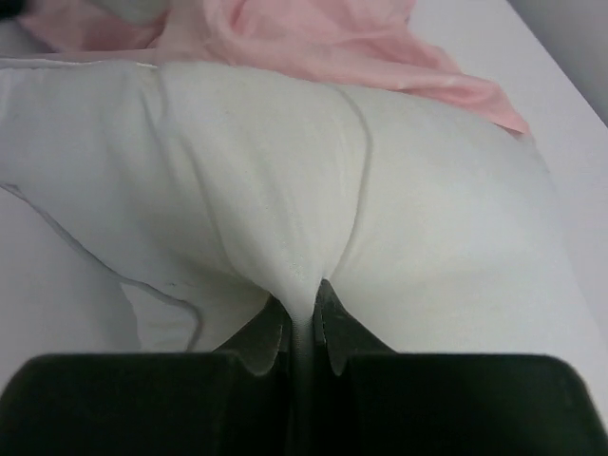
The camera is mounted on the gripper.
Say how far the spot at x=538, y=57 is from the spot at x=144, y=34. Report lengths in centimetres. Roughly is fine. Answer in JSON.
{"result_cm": 40}
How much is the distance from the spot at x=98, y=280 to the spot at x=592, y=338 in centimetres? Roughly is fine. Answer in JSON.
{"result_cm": 41}
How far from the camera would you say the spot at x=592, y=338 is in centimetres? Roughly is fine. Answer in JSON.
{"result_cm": 33}
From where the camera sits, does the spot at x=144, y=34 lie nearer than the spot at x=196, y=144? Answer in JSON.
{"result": false}
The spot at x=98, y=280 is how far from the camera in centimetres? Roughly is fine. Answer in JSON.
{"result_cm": 24}
